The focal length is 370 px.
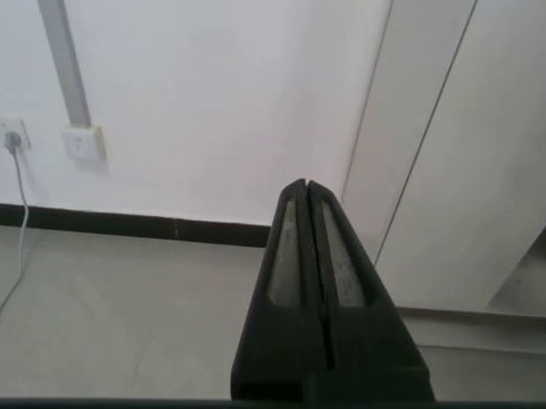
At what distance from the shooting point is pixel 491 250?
0.54 m

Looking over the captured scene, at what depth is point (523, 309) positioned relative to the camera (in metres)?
0.65

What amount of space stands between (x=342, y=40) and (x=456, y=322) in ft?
1.92

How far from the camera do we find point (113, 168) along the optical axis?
2.340ft

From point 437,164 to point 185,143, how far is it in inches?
17.29

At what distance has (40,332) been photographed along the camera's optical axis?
2.096ft

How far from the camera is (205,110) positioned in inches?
25.63

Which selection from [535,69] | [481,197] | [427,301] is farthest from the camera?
[427,301]

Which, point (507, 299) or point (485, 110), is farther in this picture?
point (507, 299)

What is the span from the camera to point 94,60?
1.975 feet

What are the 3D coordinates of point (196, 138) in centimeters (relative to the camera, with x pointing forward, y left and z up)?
(67.9, 14.0, 12.2)

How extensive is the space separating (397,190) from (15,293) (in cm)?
70.1

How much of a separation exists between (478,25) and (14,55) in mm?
665

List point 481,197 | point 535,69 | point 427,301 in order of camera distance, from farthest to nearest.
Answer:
1. point 427,301
2. point 481,197
3. point 535,69

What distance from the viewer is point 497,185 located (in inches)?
18.28

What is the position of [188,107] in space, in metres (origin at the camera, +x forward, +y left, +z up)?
(0.648, 0.148, 0.171)

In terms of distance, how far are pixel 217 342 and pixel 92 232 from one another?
1.194 ft

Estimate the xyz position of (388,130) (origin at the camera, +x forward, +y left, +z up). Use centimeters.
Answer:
(51.9, -16.3, 10.5)

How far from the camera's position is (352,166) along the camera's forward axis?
67.1 cm

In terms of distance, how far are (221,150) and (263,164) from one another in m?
0.08

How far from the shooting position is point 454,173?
1.479 feet

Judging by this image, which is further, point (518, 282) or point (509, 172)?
point (518, 282)

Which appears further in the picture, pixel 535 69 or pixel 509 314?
pixel 509 314
